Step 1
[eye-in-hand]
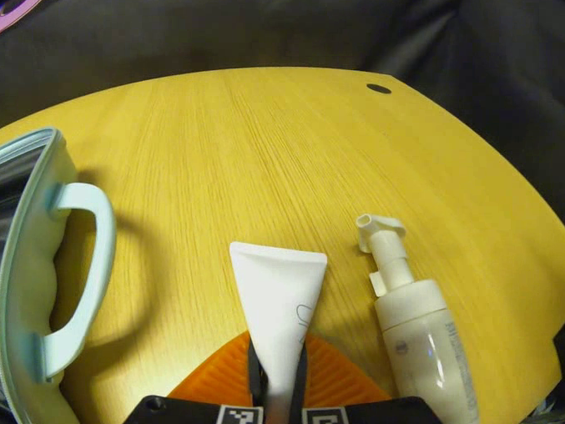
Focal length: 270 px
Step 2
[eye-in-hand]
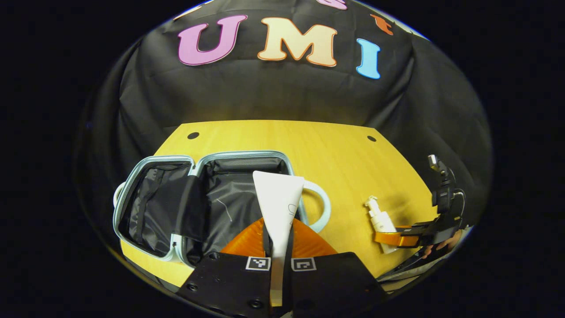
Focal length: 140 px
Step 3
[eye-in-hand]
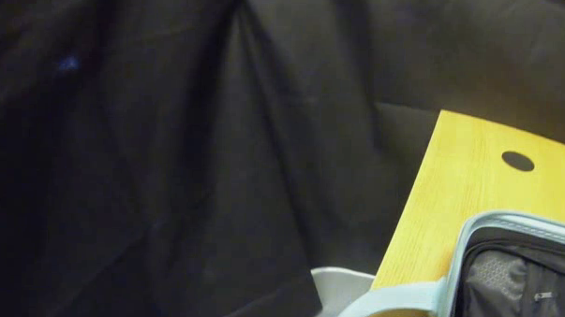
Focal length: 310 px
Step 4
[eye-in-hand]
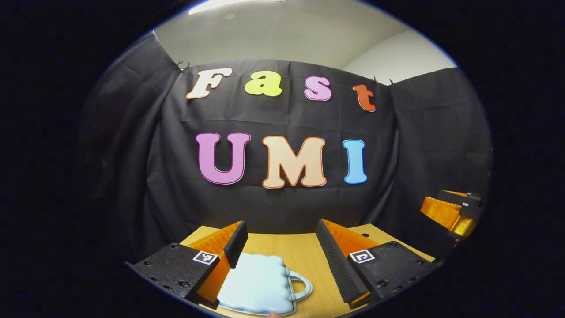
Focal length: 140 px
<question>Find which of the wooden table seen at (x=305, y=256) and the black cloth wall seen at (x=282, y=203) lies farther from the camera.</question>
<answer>The black cloth wall</answer>
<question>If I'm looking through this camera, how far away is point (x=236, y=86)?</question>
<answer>74.0 cm</answer>
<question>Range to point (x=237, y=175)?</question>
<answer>73.4 cm</answer>
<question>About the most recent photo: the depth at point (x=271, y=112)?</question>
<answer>76.1 cm</answer>
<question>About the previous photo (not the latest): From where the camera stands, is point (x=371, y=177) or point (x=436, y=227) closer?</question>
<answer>Point (x=436, y=227)</answer>
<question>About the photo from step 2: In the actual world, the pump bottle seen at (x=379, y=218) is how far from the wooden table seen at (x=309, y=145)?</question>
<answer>37.6 cm</answer>
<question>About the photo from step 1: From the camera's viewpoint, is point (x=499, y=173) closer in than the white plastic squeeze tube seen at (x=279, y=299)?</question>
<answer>No</answer>
